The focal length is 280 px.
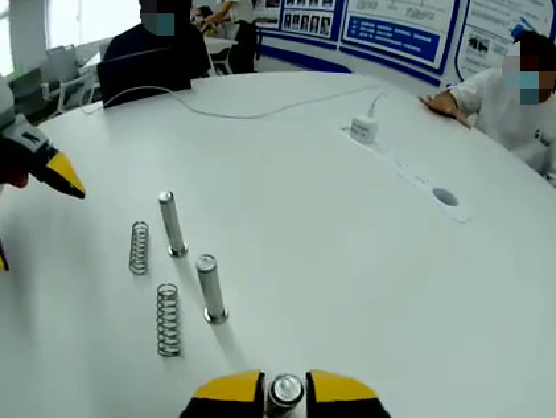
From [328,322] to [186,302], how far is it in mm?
104

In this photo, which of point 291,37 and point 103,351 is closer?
point 103,351

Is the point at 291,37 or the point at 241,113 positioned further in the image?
the point at 291,37

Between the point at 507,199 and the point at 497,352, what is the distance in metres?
0.34

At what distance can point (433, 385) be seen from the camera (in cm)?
14.3

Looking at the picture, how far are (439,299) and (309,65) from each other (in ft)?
11.04

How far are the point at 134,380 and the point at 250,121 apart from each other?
41.8cm

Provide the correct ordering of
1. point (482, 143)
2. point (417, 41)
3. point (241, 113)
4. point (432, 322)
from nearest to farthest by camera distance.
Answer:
point (432, 322)
point (241, 113)
point (482, 143)
point (417, 41)

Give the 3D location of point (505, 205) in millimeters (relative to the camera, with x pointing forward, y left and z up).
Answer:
(351, -377, 18)

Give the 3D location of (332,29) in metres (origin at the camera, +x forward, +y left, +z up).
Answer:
(2.508, -0.554, 1.946)

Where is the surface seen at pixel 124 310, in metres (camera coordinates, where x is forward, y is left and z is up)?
(0.175, 0.115, -0.072)

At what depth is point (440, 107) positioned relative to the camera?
709 mm

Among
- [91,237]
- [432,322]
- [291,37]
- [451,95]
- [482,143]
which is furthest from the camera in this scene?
[291,37]

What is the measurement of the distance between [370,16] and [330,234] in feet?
8.79

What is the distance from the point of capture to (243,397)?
7.4cm

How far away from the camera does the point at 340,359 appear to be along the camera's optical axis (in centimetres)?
16.2

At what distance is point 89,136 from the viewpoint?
1.358 feet

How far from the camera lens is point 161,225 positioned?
24.8 cm

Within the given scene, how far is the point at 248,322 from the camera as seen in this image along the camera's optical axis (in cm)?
18.0

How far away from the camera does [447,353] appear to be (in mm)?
162

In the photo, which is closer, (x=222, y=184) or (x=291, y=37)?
(x=222, y=184)

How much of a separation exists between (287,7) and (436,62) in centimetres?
222.2

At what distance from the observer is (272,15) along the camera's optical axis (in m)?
3.25
